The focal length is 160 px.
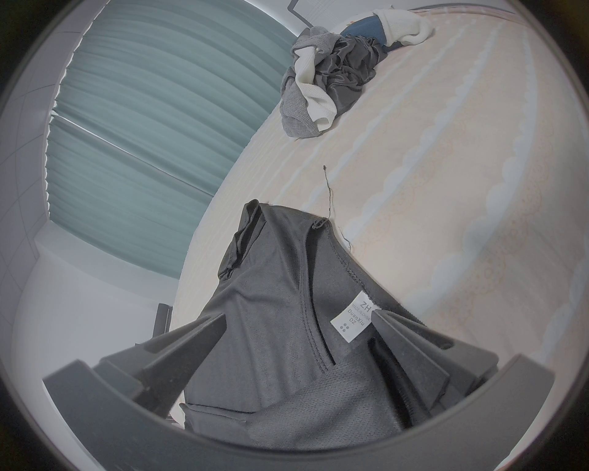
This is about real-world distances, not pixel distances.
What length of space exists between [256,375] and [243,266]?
157mm

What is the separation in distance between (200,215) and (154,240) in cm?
80.6

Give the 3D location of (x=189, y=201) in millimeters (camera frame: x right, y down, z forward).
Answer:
(-1148, -376, 1536)

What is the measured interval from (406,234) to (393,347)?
7.4cm

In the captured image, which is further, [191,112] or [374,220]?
[191,112]

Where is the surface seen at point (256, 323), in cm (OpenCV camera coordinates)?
(-4.6, 10.7, 17.4)

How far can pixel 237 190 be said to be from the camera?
21.01 inches

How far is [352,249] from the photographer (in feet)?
0.418

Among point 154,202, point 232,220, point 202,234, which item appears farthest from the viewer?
point 154,202

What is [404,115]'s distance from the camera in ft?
0.417

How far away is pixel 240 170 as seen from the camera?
66.2 cm

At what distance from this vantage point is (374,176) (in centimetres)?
13.5

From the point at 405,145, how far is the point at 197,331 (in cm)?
20.9

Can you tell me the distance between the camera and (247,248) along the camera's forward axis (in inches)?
10.26

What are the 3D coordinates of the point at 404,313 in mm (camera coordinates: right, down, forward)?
(67, 47, 78)

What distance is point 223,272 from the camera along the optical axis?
0.280 meters

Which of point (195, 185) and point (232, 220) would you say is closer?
point (232, 220)

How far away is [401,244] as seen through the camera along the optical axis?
0.098 metres

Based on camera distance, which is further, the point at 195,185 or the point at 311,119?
the point at 195,185

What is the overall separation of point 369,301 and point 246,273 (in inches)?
6.83

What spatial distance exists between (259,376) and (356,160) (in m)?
0.258

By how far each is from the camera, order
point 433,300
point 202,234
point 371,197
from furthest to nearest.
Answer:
point 202,234 → point 371,197 → point 433,300

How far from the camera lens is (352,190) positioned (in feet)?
0.493
